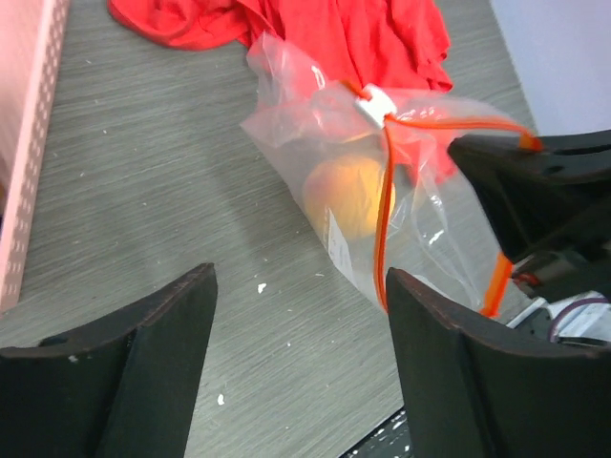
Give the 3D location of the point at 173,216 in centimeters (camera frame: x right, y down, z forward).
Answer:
(-12.0, -1.3, 33.7)

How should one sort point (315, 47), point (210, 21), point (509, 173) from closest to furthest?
point (509, 173) → point (210, 21) → point (315, 47)

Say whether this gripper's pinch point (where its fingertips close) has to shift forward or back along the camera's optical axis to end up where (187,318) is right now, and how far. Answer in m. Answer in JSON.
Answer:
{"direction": "back", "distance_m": 0.037}

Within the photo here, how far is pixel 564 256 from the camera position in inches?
6.38

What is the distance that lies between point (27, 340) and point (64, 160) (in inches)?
5.65

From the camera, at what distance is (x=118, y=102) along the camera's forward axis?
32.9 cm

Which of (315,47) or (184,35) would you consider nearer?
(184,35)

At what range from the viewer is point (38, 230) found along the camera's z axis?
0.292 meters

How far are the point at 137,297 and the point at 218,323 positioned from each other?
0.073 m

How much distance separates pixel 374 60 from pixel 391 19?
2.39 inches

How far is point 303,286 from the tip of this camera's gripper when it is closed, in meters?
0.237

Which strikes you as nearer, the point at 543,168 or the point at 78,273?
the point at 543,168

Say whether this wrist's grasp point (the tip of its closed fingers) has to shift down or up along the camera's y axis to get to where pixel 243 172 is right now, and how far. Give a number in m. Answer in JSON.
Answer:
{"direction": "up", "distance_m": 0.075}

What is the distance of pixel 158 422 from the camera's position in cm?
9.1

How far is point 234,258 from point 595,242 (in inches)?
10.92

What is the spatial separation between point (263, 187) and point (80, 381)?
325 mm

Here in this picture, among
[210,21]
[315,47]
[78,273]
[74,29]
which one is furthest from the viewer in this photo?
[315,47]

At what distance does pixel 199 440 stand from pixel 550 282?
30.1 cm

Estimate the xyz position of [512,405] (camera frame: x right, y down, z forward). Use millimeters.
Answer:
(34, 29, 61)

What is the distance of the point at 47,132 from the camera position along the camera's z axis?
30.3cm

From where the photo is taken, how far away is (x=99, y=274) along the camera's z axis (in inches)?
12.07

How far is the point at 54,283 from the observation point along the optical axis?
292 mm

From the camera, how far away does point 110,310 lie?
307 mm

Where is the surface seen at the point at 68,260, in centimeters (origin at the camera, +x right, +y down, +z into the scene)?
(-19.1, 2.5, 29.8)

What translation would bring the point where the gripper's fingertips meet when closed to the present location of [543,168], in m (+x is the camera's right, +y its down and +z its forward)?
(0.109, -0.045, 0.018)

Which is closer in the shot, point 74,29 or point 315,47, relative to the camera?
point 74,29

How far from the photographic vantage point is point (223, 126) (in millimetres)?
368
